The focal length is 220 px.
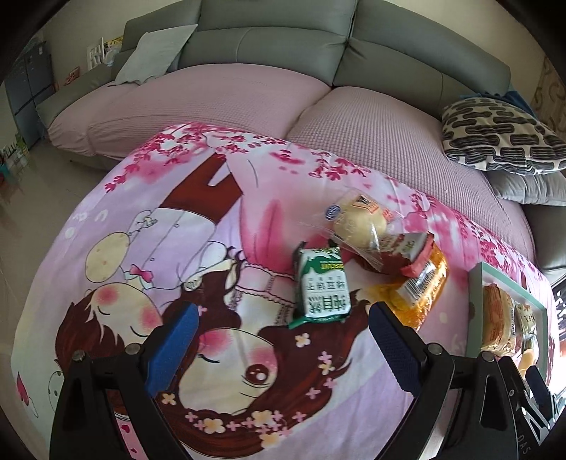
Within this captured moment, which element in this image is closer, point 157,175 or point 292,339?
point 292,339

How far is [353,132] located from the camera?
0.36 m

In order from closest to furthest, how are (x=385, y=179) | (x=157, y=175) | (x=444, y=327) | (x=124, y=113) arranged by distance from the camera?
(x=444, y=327) → (x=157, y=175) → (x=385, y=179) → (x=124, y=113)

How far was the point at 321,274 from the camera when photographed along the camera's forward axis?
180 millimetres

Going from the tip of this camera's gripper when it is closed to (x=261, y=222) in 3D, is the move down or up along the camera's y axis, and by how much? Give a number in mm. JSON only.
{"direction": "up", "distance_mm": 57}

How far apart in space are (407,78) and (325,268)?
828mm

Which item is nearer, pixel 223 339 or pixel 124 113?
pixel 223 339

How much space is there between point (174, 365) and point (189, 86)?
71.4cm

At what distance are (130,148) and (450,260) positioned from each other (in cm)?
74.6

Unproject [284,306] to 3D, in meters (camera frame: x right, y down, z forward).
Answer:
(0.002, 0.056, 0.187)

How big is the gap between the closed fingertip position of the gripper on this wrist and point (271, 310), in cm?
5.8

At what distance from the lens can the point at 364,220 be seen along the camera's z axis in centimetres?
18.8

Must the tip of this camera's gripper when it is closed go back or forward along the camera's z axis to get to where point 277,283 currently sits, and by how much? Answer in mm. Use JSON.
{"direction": "forward", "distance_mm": 66}

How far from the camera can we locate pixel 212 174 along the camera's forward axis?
0.826ft

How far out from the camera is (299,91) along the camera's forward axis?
1.715 feet

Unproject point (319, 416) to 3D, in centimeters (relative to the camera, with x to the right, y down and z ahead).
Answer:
(3.1, 14.2, 13.5)

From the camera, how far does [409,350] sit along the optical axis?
2.66 inches

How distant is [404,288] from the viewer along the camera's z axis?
0.552 ft

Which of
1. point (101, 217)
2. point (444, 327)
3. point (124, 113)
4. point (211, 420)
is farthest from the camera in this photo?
point (124, 113)

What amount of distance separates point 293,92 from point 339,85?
1.006 ft

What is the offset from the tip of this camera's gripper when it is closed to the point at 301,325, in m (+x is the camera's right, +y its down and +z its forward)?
(0.017, 0.036, 0.047)

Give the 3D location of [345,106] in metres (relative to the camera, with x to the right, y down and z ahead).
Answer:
(0.157, -0.342, 0.448)

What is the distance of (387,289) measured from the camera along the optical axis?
0.582ft

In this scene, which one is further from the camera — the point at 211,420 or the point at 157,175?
the point at 157,175

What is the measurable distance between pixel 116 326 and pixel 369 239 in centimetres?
25.2

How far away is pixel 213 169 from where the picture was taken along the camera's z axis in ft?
0.84

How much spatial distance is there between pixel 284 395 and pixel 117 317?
16.6 centimetres
